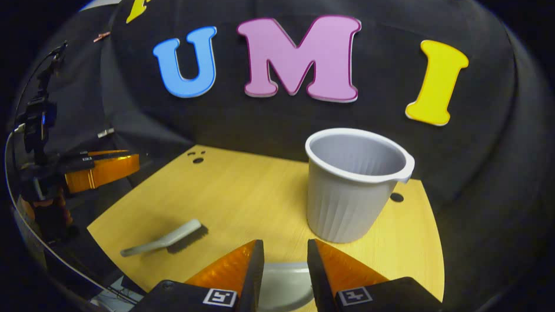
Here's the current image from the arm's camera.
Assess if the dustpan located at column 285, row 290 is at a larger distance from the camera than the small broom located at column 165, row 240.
no

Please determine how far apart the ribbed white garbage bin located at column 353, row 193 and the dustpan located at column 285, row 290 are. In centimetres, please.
26.1

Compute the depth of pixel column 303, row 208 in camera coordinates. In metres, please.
0.536

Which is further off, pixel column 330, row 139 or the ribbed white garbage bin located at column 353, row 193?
pixel column 330, row 139

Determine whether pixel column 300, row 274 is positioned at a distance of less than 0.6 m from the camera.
yes

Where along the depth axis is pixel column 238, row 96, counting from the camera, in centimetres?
62.0

